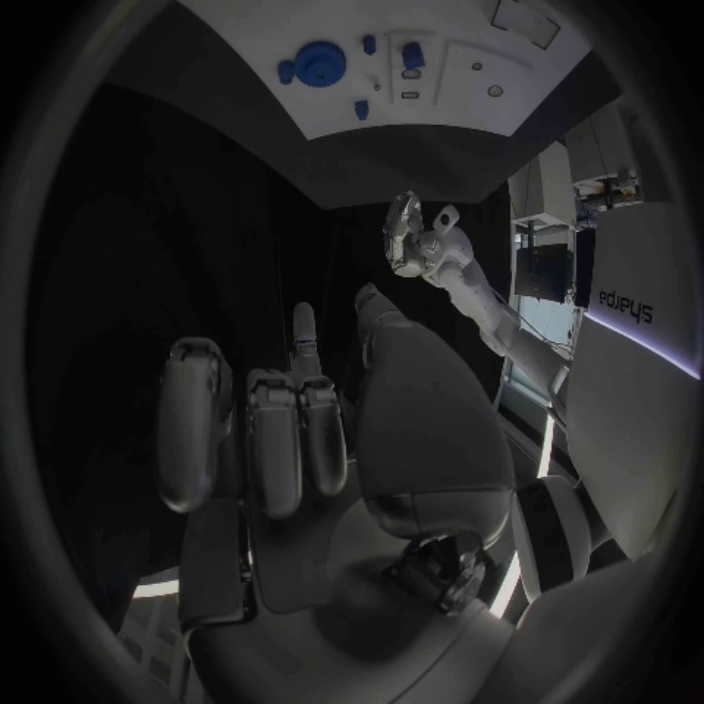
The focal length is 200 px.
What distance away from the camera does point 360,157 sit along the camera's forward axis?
36.6 centimetres

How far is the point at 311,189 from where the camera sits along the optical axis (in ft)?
1.690

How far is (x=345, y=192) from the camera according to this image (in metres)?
0.555

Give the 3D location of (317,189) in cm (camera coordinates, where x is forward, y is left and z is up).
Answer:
(52.2, 9.1, 39.7)

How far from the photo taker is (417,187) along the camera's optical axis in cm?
50.0

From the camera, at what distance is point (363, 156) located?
0.359 m

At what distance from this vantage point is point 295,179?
441 mm

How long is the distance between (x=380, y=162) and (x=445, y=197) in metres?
0.306

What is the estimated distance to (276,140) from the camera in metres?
0.273

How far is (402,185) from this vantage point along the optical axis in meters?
0.501

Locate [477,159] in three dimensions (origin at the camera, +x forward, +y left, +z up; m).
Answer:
(0.302, -0.292, 0.346)

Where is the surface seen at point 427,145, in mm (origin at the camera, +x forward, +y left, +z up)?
(301, -166, 340)

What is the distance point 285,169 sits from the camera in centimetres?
38.3
